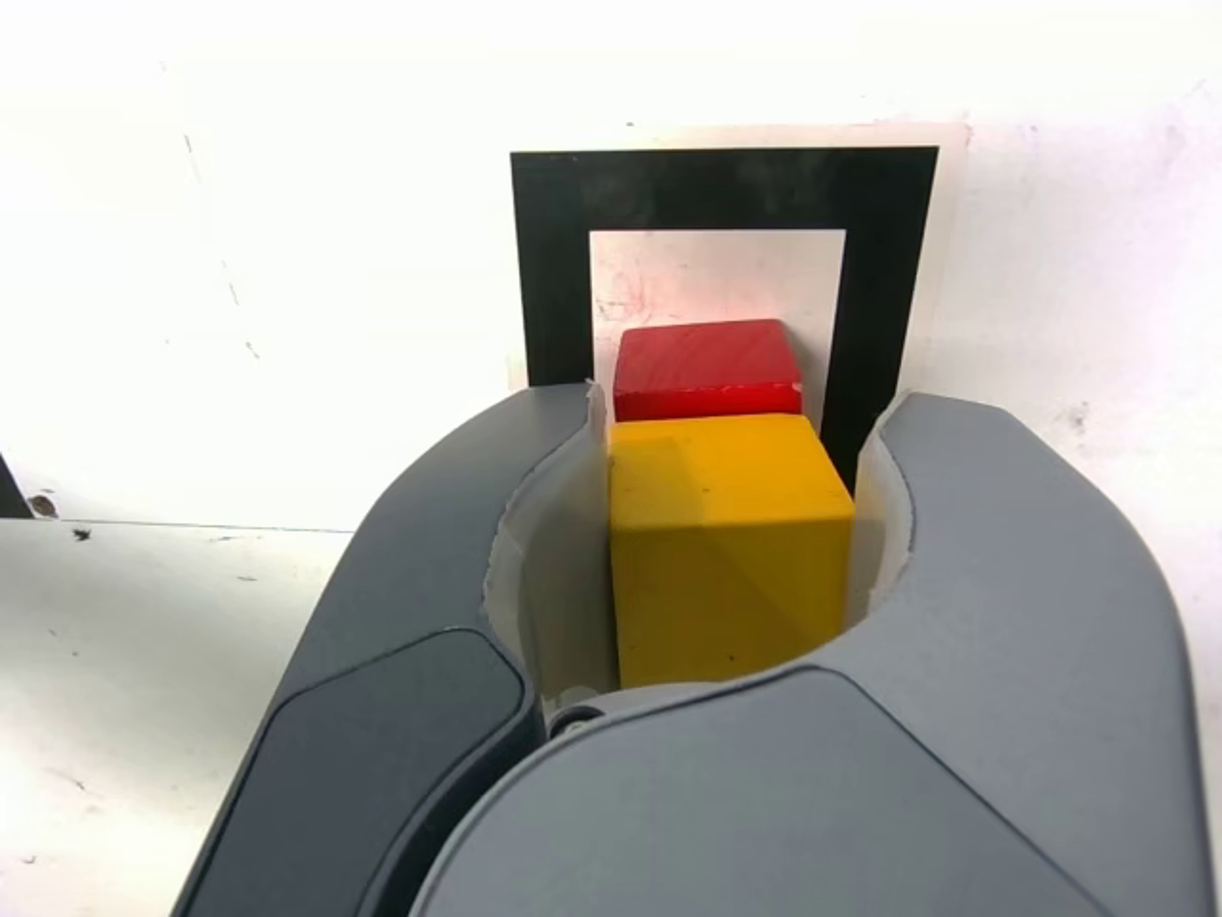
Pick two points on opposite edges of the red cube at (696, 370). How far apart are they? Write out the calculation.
Real size ≈ 4.0 cm
Edges: (616, 374), (799, 365)
Size in pixels = √((799 - 616)² + (374 - 365)²) = 183 px
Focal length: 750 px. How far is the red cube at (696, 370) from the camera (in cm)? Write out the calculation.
Depth = focal length · real size / size in pixels = 750 · 4.0 / 183 = 16.4 cm
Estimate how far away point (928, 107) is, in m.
0.162
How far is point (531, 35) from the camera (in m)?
0.162
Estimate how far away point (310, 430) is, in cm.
21.7
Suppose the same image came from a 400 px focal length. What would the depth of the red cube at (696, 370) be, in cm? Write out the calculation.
Depth = focal length · real size / size in pixels = 400 · 4.0 / 183 = 8.7 cm
